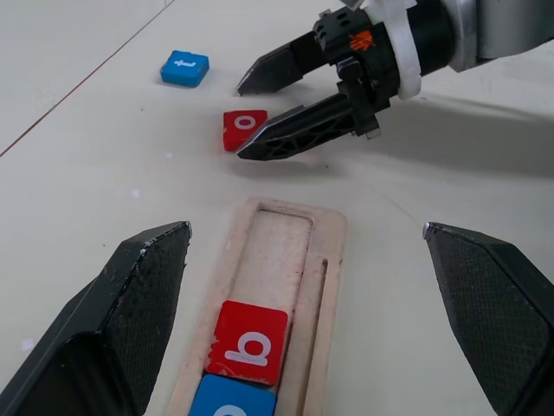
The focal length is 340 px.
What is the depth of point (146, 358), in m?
0.072
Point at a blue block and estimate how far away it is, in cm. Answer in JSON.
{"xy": [220, 396], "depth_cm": 13.5}
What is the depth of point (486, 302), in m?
0.074
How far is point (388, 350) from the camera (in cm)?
15.5
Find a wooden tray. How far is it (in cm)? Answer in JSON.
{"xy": [281, 259], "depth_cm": 18.1}
